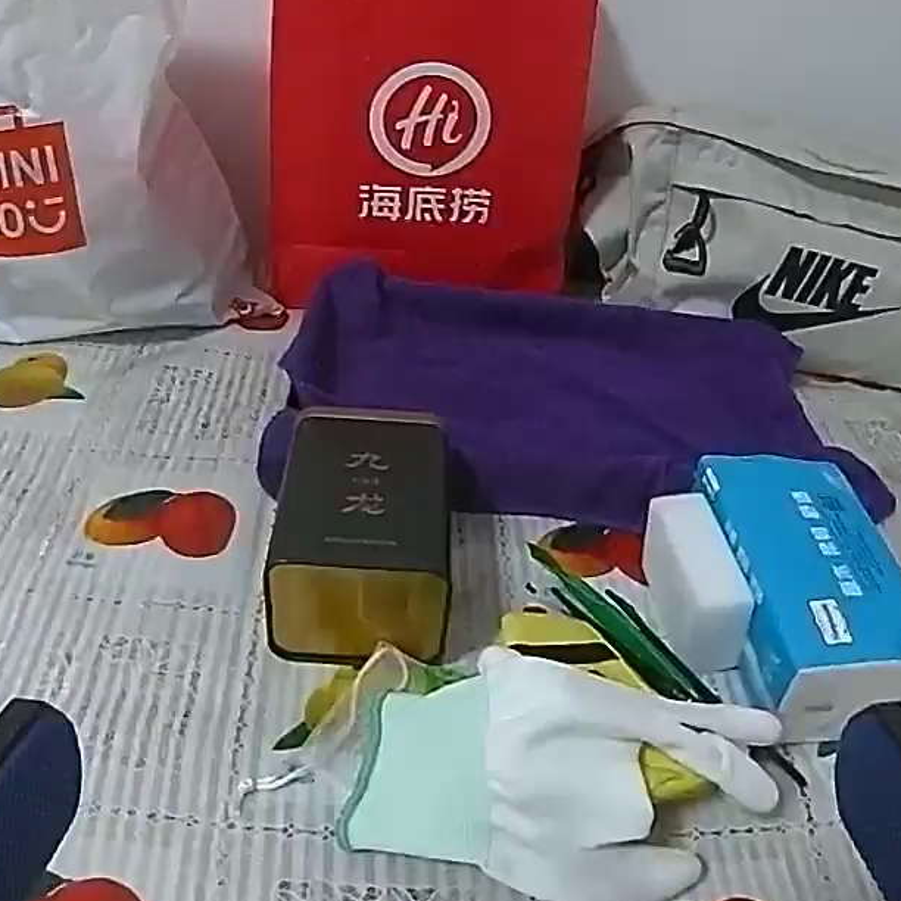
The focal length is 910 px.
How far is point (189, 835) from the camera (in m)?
0.323
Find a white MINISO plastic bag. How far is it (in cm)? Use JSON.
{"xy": [34, 118], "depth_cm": 48.8}
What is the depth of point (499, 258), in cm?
68.1
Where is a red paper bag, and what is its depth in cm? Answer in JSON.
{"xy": [430, 118], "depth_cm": 61.2}
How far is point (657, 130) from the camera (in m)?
0.649
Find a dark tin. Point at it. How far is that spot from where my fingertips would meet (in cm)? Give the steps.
Where the fingertips would meet: pixel (459, 685), depth ≈ 13.1 cm
Dark tin: pixel (357, 533), depth ≈ 39.2 cm
Forward = object depth − fingertip depth = 39.2 − 13.1 = 26.1 cm
Right of the fingertips ≈ -4.5 cm
Down from the fingertips ≈ 0.2 cm
Total distance = √(forward² + right² + down²) = √(26.1² + (-4.5)² + 0.2²) = 26.5 cm
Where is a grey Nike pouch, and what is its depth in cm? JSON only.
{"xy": [801, 252], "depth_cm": 65.1}
